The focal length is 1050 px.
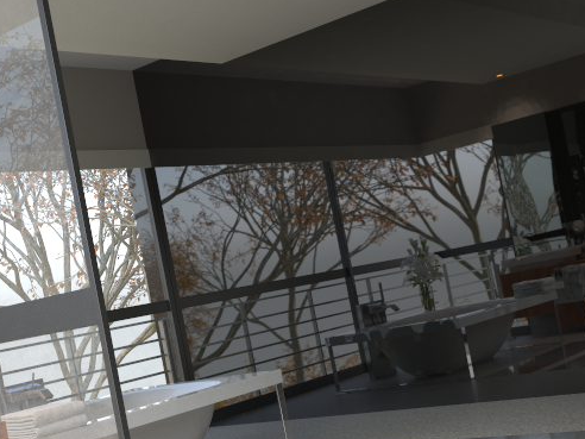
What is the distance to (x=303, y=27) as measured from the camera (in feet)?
24.9

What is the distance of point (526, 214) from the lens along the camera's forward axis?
677 cm

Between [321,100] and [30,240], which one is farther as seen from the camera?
[30,240]

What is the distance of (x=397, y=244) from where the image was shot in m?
7.34

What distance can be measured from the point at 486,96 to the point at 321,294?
1899 mm

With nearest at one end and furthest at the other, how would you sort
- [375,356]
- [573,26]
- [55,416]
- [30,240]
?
[55,416] < [573,26] < [375,356] < [30,240]

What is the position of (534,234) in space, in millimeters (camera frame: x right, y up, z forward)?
(1529, -100, 6742)

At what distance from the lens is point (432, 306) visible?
7.21m

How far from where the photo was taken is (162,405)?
566 centimetres

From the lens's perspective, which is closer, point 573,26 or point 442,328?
point 573,26

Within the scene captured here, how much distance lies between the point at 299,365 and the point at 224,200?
4.66 feet

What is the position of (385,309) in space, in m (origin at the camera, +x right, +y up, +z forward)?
(0.66, -0.64, 7.43)

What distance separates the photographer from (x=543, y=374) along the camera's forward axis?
6.76 metres

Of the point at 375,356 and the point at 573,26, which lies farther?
the point at 375,356

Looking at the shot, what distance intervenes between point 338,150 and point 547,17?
68.6 inches

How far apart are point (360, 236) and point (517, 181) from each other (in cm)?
125

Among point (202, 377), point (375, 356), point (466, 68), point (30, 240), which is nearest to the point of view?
point (466, 68)

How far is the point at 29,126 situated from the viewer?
12.8ft

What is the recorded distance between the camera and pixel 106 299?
73.0ft

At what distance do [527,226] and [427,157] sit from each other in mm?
842

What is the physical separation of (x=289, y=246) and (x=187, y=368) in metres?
1.49

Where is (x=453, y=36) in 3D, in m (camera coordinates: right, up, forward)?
(1.05, 1.19, 6.99)

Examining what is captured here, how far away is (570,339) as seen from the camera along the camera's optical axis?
6.64m
